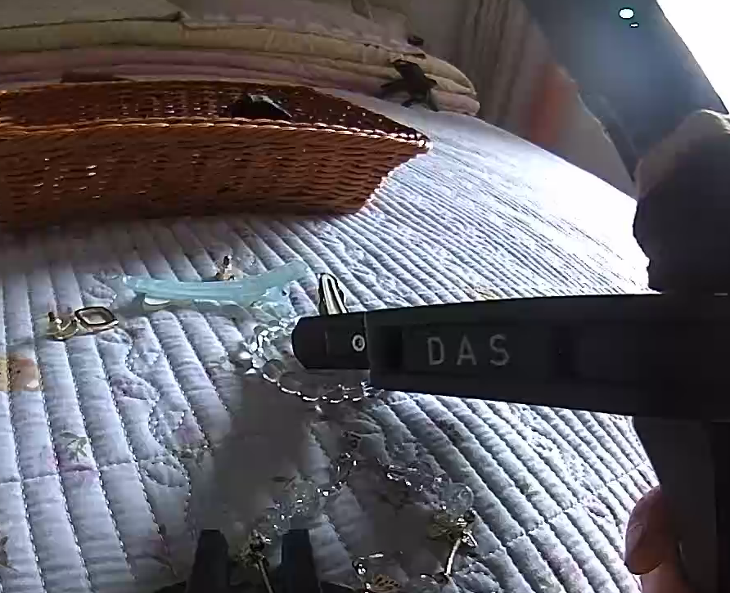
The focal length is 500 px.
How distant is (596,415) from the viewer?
21.4cm

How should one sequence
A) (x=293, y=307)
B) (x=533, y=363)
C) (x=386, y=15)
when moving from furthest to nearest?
(x=386, y=15)
(x=293, y=307)
(x=533, y=363)

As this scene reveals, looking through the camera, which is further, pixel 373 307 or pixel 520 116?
pixel 520 116

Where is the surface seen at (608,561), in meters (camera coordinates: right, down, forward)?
(0.087, 0.081, 0.140)

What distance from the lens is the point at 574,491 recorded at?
16.4 cm

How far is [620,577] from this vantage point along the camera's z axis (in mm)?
135

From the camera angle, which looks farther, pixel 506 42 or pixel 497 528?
pixel 506 42

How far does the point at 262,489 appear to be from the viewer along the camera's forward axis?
5.09 inches

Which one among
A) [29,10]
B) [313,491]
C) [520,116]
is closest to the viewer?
[313,491]

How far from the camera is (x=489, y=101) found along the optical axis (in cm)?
222.6

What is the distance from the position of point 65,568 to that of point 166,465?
0.137 ft

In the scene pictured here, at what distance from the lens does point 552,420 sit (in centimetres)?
20.0

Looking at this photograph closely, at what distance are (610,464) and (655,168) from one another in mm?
144

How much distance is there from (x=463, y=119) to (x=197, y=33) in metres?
0.792

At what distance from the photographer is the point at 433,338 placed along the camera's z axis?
0.320 ft

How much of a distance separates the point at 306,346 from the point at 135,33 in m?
1.209

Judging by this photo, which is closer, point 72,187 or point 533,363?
point 533,363

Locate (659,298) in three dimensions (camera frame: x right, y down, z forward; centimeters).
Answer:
(4.7, -0.2, 7.1)

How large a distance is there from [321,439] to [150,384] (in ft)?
0.192

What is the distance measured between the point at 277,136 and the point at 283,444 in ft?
0.550

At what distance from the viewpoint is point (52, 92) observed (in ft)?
1.022

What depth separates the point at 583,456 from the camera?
18.4cm

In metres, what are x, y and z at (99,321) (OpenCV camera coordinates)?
(-0.100, 0.006, 0.174)
